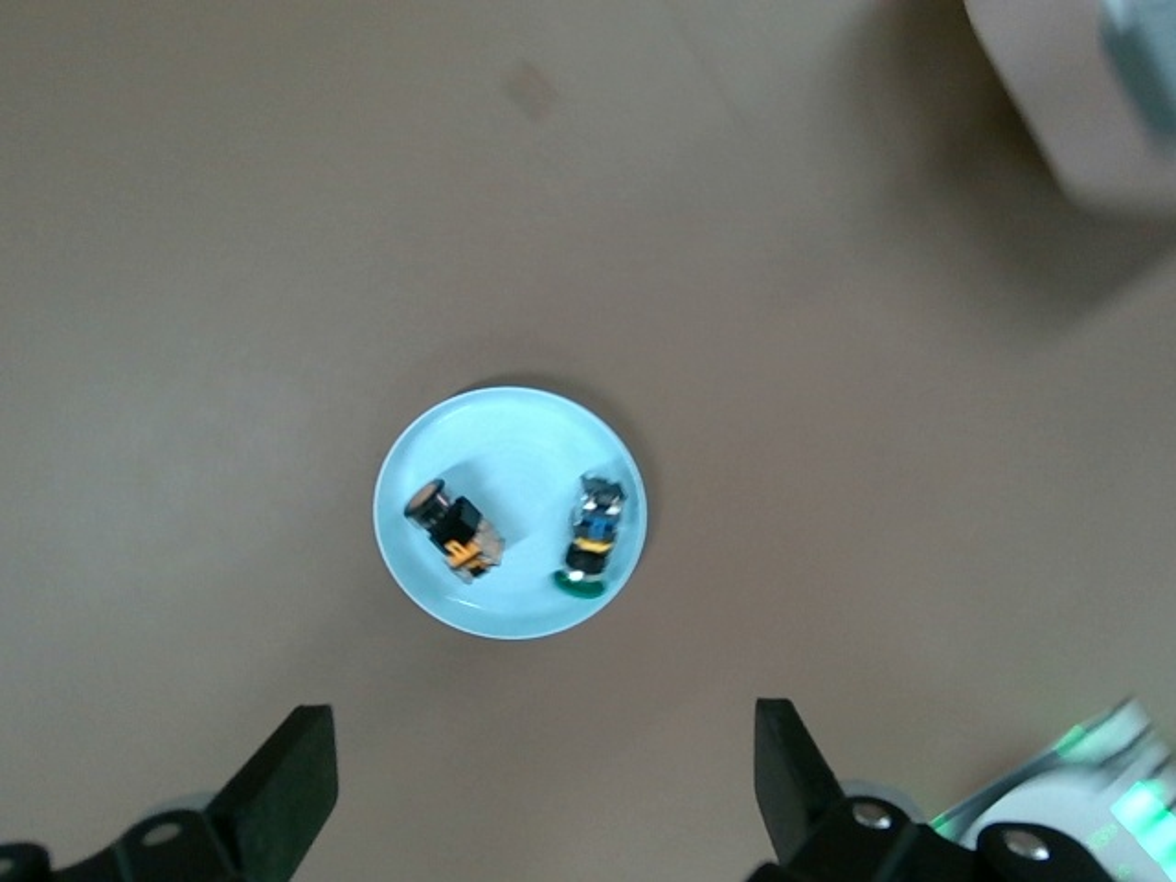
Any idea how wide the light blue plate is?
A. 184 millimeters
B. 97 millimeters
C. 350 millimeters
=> A.
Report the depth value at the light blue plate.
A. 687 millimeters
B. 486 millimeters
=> B.
